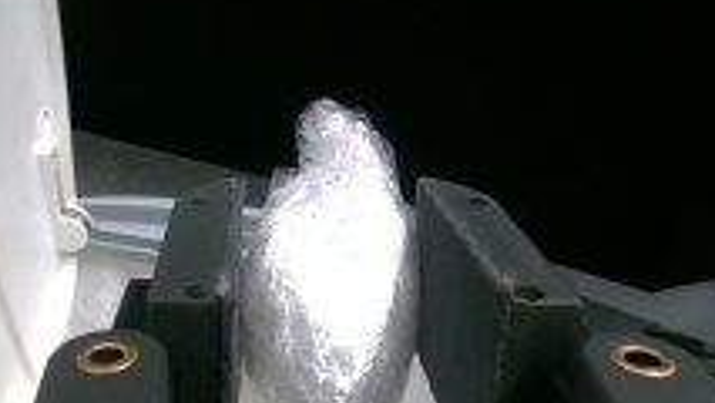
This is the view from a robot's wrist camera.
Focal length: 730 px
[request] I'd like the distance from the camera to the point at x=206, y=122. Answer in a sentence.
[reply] The point at x=206, y=122 sits about 135.7 cm away.
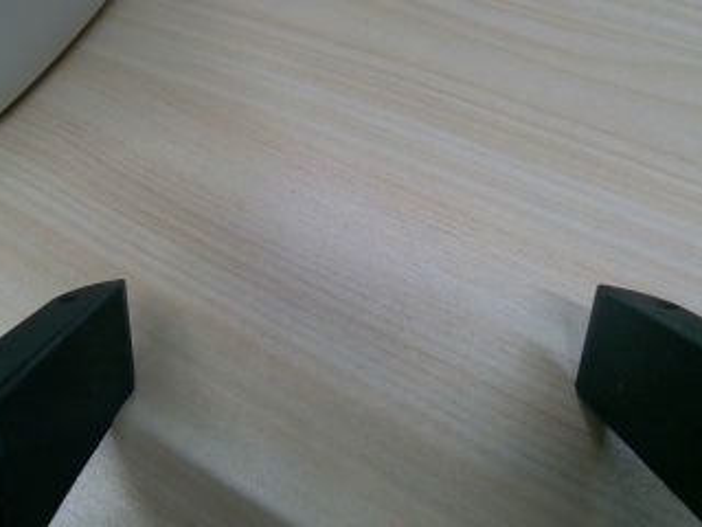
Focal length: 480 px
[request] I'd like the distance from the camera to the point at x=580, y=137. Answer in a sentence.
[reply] The point at x=580, y=137 sits about 13.7 cm away.
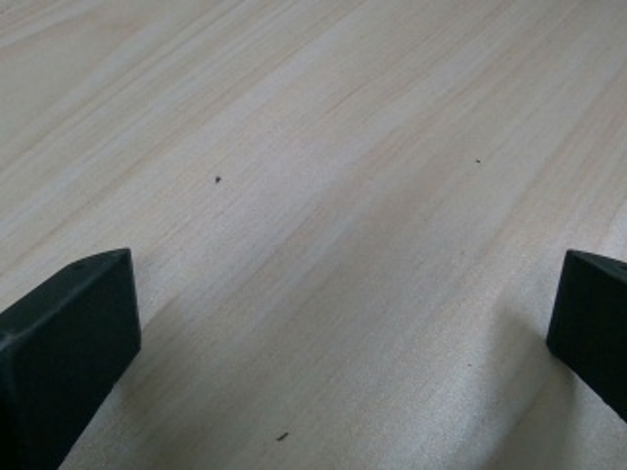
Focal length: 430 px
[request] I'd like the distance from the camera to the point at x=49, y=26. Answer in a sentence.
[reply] The point at x=49, y=26 sits about 14.2 cm away.
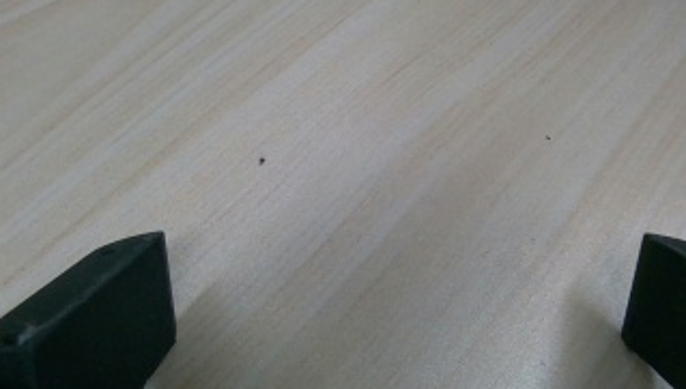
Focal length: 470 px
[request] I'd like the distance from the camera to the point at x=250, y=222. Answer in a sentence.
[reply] The point at x=250, y=222 sits about 10.8 cm away.
